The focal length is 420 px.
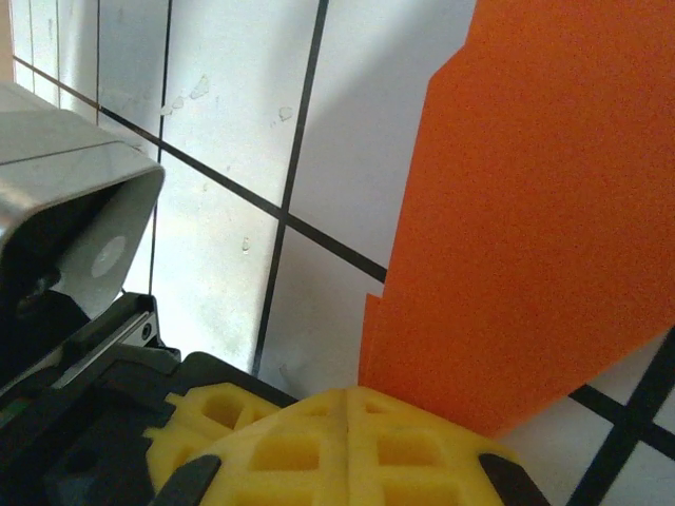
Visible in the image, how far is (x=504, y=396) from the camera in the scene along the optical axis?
0.07m

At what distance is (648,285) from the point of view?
51 mm

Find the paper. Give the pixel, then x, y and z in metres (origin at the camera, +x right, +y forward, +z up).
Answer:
[527, 232], at (0.026, 0.058, 0.003)

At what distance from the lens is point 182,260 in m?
0.19

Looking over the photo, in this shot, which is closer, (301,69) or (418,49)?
(418,49)

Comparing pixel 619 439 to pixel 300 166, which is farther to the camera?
pixel 300 166

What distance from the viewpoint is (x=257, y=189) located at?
0.14 metres

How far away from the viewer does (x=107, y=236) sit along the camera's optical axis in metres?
0.09

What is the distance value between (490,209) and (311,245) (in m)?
0.07

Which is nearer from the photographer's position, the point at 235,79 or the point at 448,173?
the point at 448,173

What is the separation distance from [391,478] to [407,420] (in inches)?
0.65

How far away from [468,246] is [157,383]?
8.8 centimetres

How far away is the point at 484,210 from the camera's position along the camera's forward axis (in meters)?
0.06

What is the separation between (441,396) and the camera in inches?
2.85

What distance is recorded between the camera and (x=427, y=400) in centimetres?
7.5

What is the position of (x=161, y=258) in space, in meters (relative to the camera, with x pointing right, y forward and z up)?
(-0.087, 0.206, -0.001)

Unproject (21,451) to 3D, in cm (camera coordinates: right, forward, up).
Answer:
(-6.5, 8.5, -4.0)

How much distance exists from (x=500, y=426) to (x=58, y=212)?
0.08 m
